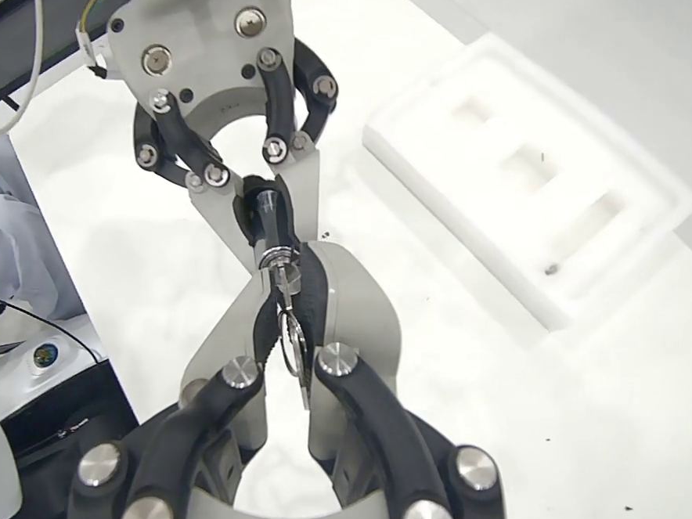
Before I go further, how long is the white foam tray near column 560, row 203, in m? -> 0.317 m
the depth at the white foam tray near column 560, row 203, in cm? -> 39.2 cm
